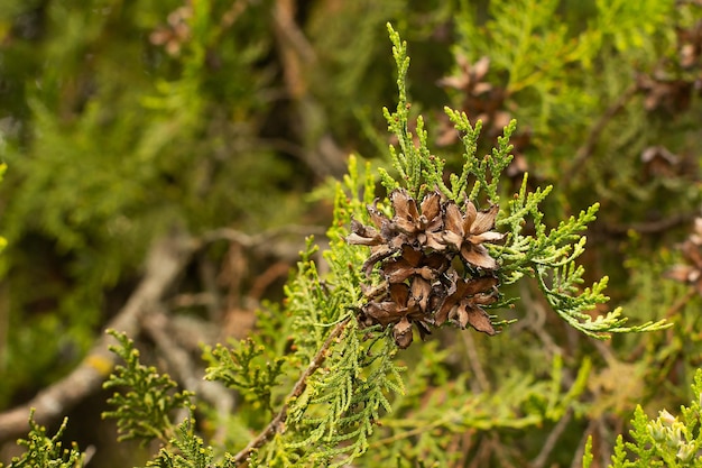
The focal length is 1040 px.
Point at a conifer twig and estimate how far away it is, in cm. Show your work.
Pixel: (292, 395)
Opposite edges: (240, 464), (350, 317)
Size in pixels = √((350 − 240)² + (464 − 317)²) = 184 px
Real size ≈ 5.2 cm
Distance = focal length × real size / size in pixels = 1040 × 5.2 / 184 = 29.4 cm
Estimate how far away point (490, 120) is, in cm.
39.0
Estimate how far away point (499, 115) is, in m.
0.39
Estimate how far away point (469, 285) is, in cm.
26.4
